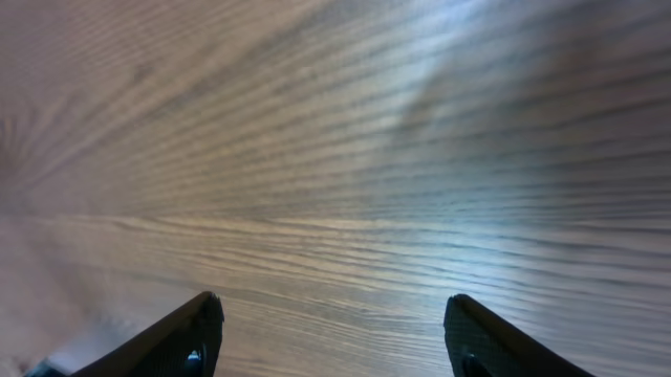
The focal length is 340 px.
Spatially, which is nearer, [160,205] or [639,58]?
[639,58]

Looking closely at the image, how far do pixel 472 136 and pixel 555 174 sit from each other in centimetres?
3.8

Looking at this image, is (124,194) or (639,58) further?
(124,194)

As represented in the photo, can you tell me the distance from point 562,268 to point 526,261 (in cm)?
1.5

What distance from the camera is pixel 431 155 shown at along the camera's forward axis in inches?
6.60

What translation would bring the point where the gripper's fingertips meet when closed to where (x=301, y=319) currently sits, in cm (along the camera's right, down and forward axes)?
(-2.5, 7.4, 18.3)

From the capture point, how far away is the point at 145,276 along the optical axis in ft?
1.23

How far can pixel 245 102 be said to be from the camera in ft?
0.67

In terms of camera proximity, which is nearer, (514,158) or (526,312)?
(514,158)

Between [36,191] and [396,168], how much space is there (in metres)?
0.46

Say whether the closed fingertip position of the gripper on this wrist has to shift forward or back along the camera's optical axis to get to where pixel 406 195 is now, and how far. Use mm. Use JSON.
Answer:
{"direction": "forward", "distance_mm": 89}

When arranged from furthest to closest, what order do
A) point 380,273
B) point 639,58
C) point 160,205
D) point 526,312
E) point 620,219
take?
1. point 160,205
2. point 380,273
3. point 526,312
4. point 620,219
5. point 639,58

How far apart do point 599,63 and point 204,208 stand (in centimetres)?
25.5

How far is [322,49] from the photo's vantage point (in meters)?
0.17

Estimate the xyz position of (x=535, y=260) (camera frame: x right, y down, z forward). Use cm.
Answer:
(10.0, 3.6, 16.7)

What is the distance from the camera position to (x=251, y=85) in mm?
198

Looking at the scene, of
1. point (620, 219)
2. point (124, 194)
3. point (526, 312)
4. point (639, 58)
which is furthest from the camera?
point (124, 194)

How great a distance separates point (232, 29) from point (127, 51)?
0.10 metres

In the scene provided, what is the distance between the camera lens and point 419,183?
17.7 cm

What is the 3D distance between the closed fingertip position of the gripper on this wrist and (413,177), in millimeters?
101

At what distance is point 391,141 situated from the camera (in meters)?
0.17

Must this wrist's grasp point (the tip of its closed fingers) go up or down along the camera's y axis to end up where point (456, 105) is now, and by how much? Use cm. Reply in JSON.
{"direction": "up", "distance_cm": 7.2}

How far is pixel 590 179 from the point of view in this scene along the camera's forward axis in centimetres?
14.1

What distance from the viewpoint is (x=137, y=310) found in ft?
1.41

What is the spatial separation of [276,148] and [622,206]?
0.17 m

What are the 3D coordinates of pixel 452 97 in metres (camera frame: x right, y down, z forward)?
(0.054, -0.040, 0.152)

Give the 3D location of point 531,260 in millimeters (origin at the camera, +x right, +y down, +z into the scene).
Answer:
(99, 36, 168)
